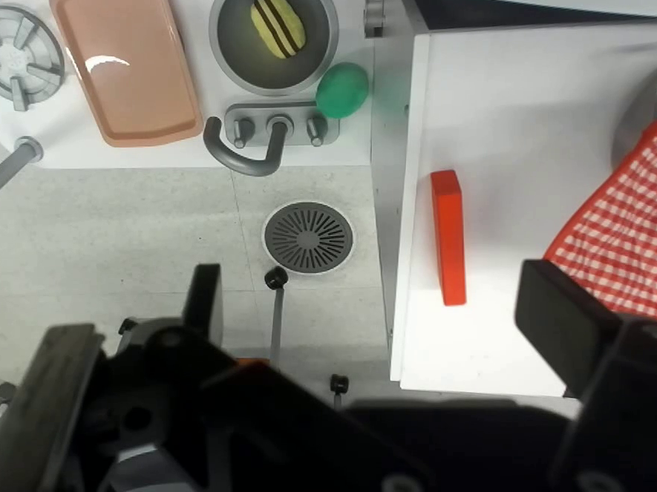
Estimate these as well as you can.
Estimate depth: the faucet. Use cm. Format: JSON
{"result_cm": 61.5}
How wide is the green ball, so I know how far to open the claw? Use cm. Format: JSON
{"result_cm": 6.0}
Which is the more faraway one, the pot or the pink tray? Format: JSON
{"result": "pink tray"}
